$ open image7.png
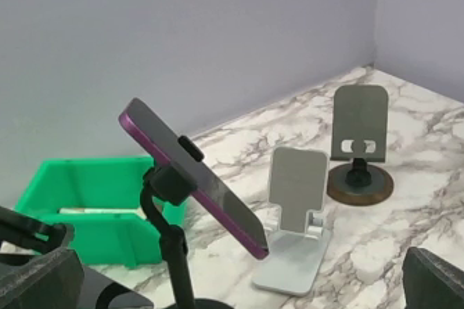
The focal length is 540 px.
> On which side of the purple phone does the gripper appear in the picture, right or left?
right
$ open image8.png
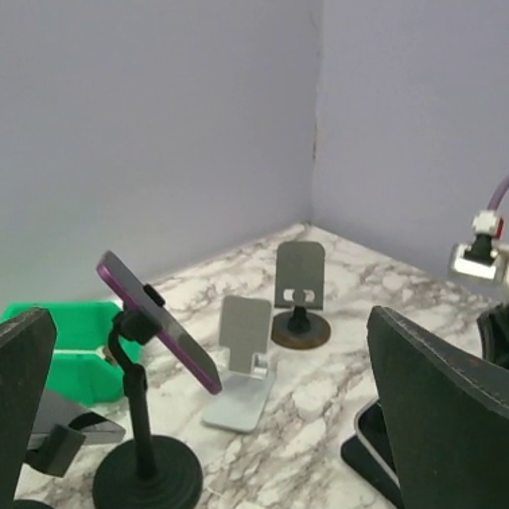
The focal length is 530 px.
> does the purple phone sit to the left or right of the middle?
left
